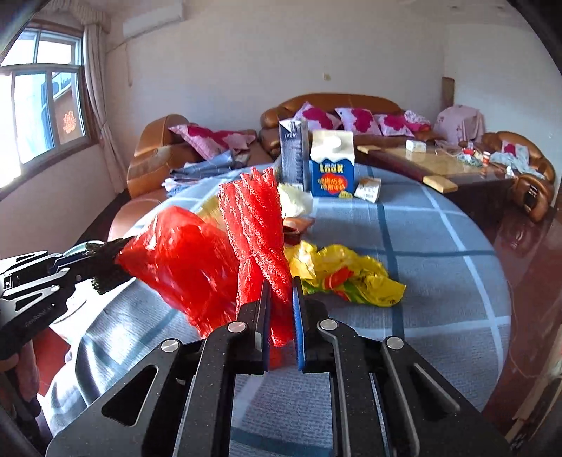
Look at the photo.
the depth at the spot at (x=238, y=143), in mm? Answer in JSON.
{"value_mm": 1778}
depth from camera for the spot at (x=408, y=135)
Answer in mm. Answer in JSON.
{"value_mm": 2024}
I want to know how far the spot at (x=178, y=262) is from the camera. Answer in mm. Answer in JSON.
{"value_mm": 133}
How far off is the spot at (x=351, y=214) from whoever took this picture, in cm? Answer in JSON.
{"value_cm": 30.1}
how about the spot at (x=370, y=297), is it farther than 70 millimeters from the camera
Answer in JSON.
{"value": true}
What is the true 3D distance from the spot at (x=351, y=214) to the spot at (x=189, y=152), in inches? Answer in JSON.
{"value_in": 55.0}
